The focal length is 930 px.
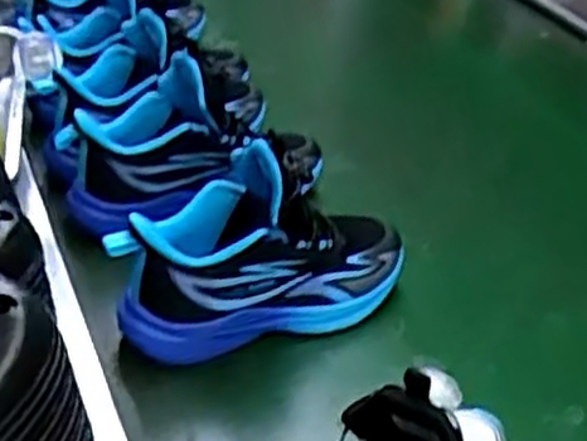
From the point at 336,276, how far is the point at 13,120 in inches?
16.07

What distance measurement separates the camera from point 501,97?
125.0 centimetres

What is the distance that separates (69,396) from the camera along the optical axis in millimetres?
320

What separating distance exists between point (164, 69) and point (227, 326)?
27.6cm

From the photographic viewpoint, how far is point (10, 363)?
294 mm

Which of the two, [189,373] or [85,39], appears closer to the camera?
[189,373]

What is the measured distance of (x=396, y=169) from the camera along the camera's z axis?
92.7 cm

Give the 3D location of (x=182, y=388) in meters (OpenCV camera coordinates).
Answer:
(-0.086, 0.130, 0.712)

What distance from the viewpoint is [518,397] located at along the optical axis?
697mm

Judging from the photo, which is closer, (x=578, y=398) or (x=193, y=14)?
(x=578, y=398)

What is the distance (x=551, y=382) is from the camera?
71.5 cm

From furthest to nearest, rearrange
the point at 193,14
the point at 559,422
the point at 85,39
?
1. the point at 193,14
2. the point at 85,39
3. the point at 559,422

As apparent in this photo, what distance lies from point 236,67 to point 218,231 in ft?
1.19

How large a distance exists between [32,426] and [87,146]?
0.53 metres

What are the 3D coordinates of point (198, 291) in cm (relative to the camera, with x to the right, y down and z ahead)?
(-6.9, 5.2, 67.1)

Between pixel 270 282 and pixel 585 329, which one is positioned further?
pixel 585 329

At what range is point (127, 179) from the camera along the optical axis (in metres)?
0.81

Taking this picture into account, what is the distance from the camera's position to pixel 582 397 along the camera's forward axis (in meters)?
0.70

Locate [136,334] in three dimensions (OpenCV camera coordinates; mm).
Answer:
(-115, 83, 672)

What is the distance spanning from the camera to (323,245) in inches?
28.64

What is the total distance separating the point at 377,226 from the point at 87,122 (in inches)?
10.63

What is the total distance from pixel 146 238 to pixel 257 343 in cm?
13.3

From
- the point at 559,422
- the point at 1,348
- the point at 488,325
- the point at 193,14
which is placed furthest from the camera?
the point at 193,14
